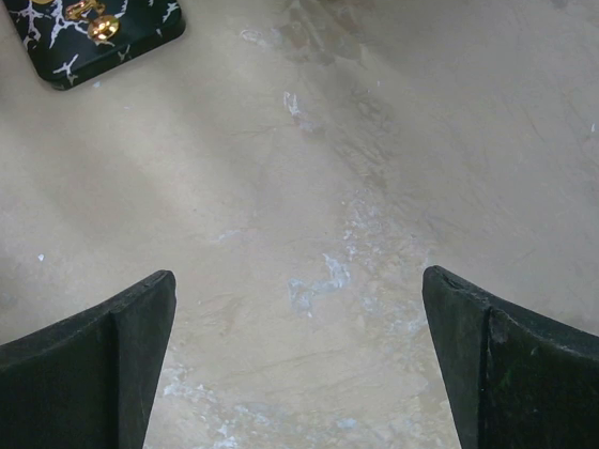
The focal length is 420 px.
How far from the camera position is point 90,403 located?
90mm

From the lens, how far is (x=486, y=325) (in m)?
0.097

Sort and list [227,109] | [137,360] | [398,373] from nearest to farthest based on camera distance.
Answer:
[137,360], [398,373], [227,109]

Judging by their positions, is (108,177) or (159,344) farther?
(108,177)

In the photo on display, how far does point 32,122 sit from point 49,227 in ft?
0.329

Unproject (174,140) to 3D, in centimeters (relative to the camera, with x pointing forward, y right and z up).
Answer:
(38.2, -11.4, 7.6)

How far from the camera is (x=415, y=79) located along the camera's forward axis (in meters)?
0.398

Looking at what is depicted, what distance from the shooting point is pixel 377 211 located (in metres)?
0.377

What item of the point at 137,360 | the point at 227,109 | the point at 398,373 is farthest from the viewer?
the point at 227,109

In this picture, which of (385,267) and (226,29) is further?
(226,29)

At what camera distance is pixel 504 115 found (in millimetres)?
395

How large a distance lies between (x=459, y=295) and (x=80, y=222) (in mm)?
347

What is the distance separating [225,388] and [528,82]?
397 millimetres

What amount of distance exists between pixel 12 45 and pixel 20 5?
0.037 m

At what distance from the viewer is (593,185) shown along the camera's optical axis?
1.269 ft

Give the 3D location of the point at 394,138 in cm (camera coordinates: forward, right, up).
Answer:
(38.8, 8.7, 7.9)

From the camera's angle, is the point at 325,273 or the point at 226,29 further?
the point at 226,29

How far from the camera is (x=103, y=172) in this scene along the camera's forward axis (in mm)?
375

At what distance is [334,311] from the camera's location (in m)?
0.361

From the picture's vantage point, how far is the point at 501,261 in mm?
373

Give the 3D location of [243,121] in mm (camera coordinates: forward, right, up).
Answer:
(386, -52, 95)

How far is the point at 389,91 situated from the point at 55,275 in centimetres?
34.3

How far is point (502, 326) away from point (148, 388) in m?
0.098
